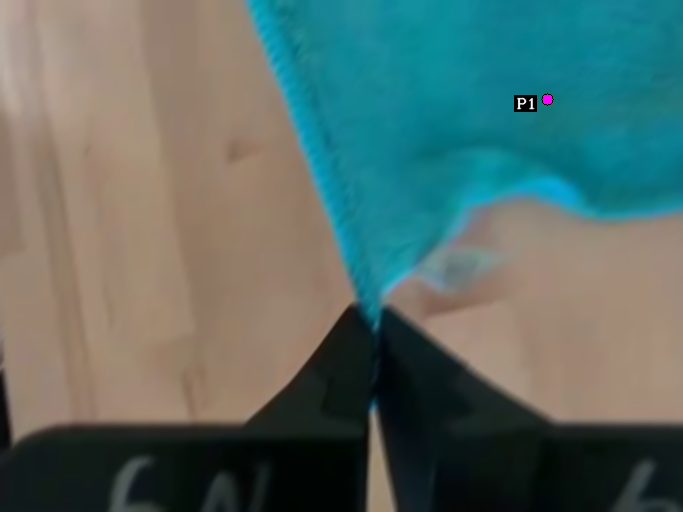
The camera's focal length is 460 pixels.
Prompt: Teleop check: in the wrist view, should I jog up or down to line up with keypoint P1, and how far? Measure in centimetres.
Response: 4.8 cm up

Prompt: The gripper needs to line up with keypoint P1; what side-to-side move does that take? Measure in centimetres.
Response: 8.9 cm right

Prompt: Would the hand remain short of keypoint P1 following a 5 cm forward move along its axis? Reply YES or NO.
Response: YES

